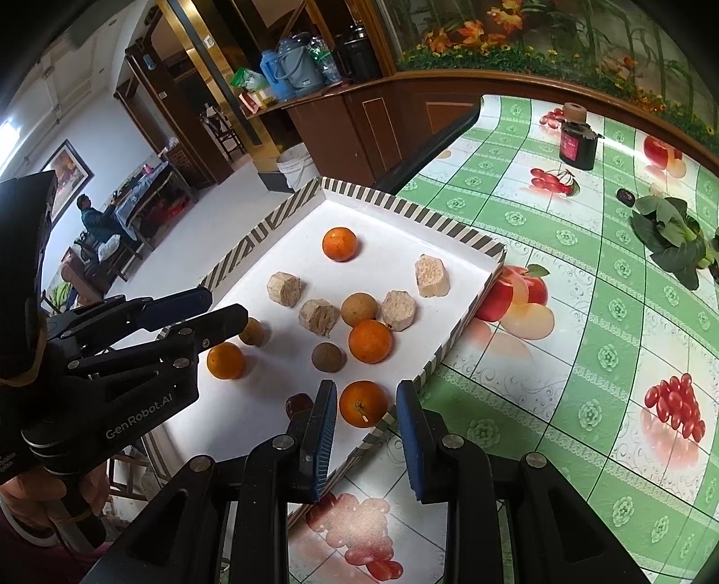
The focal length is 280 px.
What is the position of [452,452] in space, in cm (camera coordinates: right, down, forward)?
(2.6, 3.8, 7.1)

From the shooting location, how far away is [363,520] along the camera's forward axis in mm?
151

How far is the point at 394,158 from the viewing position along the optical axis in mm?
1290

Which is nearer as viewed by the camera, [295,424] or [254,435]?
[295,424]

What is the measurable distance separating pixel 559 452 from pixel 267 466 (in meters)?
0.178

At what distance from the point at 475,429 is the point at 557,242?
192mm

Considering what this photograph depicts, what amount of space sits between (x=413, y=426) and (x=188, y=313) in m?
0.158

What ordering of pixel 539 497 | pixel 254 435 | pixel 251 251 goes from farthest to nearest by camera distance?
pixel 251 251 > pixel 254 435 > pixel 539 497

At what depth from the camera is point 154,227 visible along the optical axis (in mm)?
2734

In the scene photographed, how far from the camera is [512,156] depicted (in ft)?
0.989

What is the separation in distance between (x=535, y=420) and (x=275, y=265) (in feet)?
0.913

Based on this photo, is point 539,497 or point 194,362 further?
point 194,362

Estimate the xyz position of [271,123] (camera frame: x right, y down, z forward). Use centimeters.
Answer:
(-61.0, -132.3, 145.9)

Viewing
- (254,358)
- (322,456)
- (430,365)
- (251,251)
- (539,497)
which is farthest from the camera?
(251,251)

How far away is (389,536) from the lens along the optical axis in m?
0.140

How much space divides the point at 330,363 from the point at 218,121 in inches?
175.83

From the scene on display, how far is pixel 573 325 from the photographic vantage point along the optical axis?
172mm

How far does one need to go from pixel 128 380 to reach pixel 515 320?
24.0 centimetres

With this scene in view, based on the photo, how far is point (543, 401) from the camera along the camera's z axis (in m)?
0.155

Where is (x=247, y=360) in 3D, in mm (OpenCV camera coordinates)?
(-104, 37, 235)

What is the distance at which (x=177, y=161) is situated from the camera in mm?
2563

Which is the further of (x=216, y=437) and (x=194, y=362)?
(x=216, y=437)

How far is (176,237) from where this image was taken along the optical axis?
8.105ft
